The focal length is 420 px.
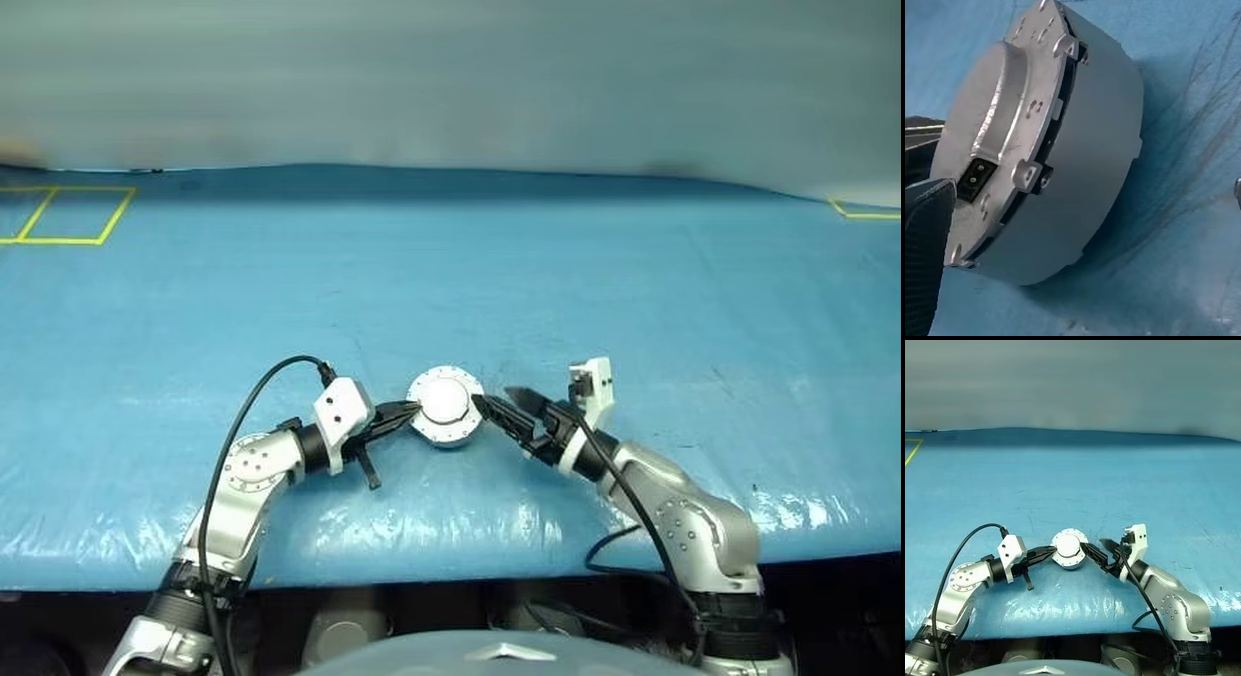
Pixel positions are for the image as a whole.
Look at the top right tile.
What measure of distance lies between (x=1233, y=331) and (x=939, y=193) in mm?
77

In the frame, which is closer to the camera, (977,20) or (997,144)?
(997,144)

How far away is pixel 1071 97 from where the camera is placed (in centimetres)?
11.2

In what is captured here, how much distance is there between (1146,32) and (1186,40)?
0.075 feet

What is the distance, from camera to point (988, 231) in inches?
4.46

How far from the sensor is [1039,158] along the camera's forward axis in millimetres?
111

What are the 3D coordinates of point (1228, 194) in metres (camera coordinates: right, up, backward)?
(0.044, -0.007, -0.121)

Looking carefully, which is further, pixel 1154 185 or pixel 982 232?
pixel 1154 185

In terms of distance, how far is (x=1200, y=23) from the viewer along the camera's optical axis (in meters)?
0.156

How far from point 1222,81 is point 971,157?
84mm

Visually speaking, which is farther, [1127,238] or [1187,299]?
[1127,238]

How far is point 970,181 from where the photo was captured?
122mm

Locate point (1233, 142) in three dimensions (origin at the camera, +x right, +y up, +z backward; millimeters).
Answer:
(47, 8, -127)

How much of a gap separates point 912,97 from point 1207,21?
0.887 ft

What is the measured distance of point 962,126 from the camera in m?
0.135

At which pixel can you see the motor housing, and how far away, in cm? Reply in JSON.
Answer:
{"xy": [1076, 175], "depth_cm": 11.5}

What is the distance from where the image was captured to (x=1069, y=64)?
114 mm

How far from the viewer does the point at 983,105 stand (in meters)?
0.125
